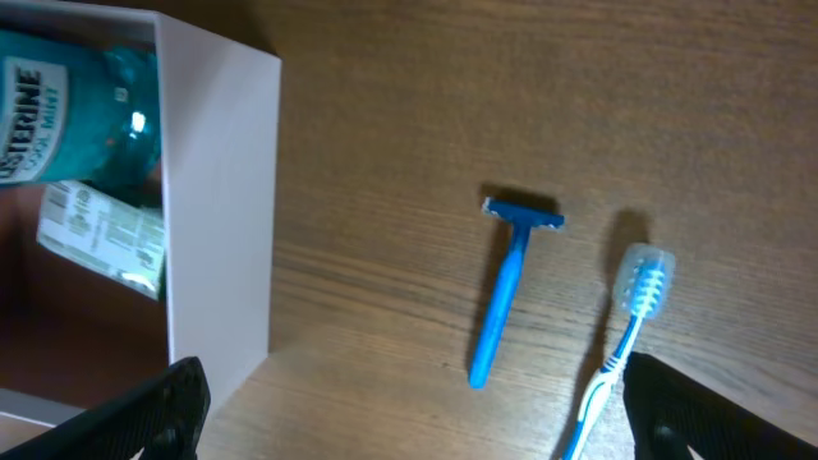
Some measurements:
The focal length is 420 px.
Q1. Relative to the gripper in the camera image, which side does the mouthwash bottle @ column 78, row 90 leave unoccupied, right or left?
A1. Right

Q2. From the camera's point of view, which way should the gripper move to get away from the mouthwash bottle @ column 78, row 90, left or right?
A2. Right

